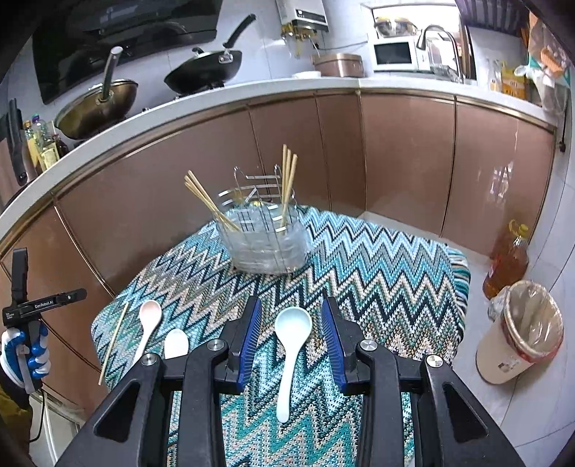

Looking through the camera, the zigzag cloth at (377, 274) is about 13.3 inches away.
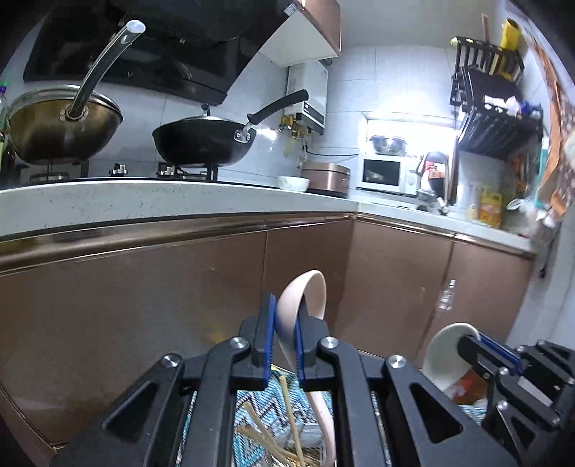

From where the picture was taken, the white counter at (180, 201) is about 10.3 inches away.
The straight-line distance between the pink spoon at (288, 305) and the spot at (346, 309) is 39.4 inches.
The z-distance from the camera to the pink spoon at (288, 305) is 4.0 inches.
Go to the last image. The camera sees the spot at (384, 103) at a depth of 49.1 inches.
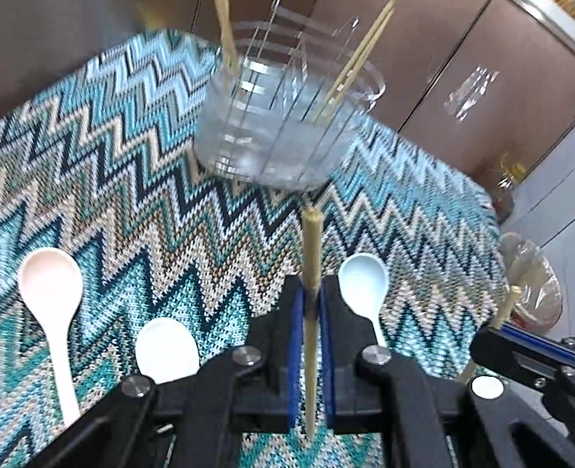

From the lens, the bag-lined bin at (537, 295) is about 31.8 inches away.
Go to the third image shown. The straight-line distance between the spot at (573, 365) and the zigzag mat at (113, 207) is 13.1 inches.
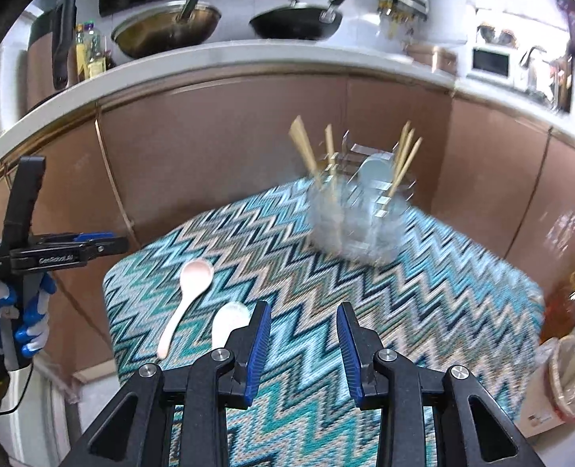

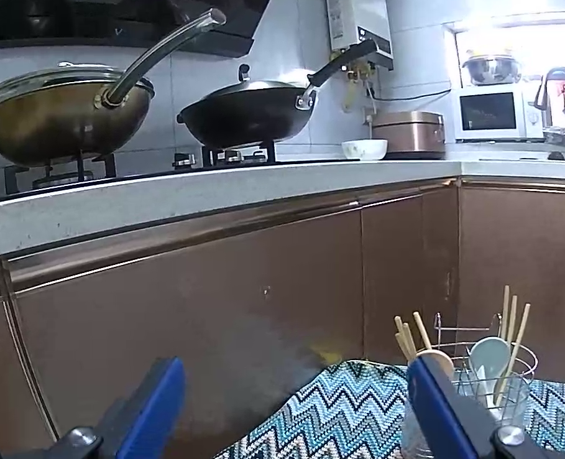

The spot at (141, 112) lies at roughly 23.9 inches from the camera.
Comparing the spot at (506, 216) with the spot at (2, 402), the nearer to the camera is the spot at (2, 402).
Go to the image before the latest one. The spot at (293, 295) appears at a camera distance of 12.4 inches.
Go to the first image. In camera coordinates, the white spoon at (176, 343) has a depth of 10.8 inches.
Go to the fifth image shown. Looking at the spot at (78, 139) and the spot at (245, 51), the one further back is the spot at (245, 51).
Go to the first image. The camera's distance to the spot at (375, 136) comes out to 36.8 inches.
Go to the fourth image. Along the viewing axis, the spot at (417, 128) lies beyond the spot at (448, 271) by 16.2 inches.
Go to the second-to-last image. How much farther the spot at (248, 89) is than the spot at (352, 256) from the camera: 3.2 inches.
